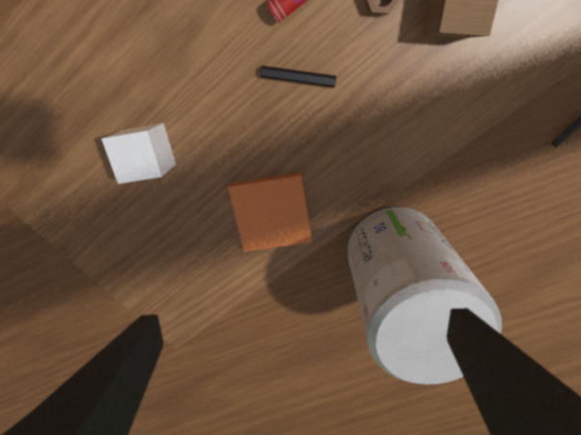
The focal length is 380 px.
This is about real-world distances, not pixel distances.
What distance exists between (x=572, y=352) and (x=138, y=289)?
0.400m

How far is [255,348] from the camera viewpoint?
0.356 metres

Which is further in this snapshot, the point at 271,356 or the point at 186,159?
the point at 271,356

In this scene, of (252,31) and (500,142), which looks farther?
(500,142)

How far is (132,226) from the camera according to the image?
0.308 meters

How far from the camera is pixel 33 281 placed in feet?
1.091

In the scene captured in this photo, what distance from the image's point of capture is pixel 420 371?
0.217 metres

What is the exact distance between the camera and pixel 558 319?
13.13 inches

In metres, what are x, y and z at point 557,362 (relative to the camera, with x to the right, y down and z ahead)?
(0.250, 0.136, 0.353)

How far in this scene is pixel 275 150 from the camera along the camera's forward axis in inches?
11.02

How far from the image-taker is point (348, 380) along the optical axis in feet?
1.209

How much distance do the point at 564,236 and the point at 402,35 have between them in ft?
0.675

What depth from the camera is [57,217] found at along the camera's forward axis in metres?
0.307

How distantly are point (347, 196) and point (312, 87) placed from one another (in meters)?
0.086

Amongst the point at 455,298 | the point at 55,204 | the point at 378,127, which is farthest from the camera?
the point at 55,204

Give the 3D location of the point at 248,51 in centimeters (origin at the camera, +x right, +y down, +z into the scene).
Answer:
(-2.8, -11.2, 25.4)

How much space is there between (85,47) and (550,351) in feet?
1.502

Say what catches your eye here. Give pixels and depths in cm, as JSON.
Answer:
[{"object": "can", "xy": [412, 294], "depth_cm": 19.8}, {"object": "nut", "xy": [381, 10], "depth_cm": 23.3}, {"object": "tile", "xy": [270, 212], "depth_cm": 29.0}, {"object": "cube", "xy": [139, 153], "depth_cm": 25.1}]
